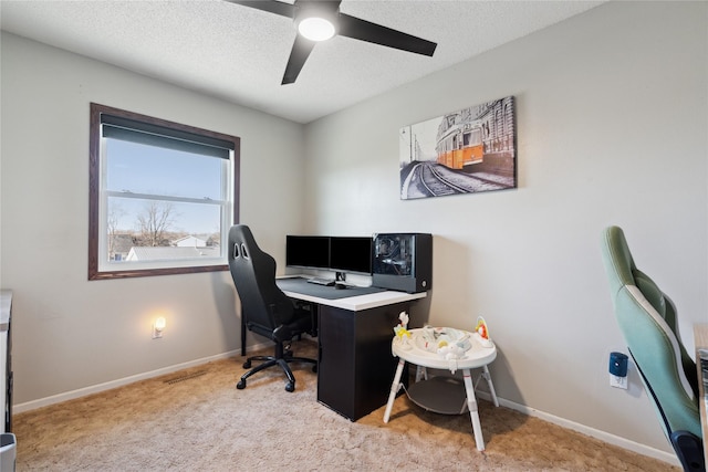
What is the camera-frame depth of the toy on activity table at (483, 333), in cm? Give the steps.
Edges: (479, 316), (489, 347)
True span across the line of sight ≈ 20.1 cm
Apparent span = √((489 - 479)² + (347 - 316)²) = 33 px
Focal length ≈ 330 px
Distance from the camera = focal length × true span / apparent span = 330 × 20.1 / 33 = 201.0 cm
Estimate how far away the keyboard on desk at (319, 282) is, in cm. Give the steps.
Edges: (307, 280), (335, 283)
True span across the line of sight ≈ 26.4 cm
Apparent span = √((335 - 307)² + (283 - 280)²) = 28 px
Distance from the camera = focal length × true span / apparent span = 330 × 26.4 / 28 = 311.1 cm
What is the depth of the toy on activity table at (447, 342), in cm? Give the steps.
Edges: (421, 332), (471, 347)
True span across the line of sight ≈ 32.4 cm
Apparent span = √((471 - 421)² + (347 - 332)²) = 52 px
Distance from the camera = focal length × true span / apparent span = 330 × 32.4 / 52 = 205.6 cm
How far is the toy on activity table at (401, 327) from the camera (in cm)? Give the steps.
Edges: (401, 312), (405, 343)
True span across the line of sight ≈ 20.8 cm
Apparent span = √((405 - 401)² + (343 - 312)²) = 31 px
Distance from the camera = focal length × true span / apparent span = 330 × 20.8 / 31 = 221.4 cm
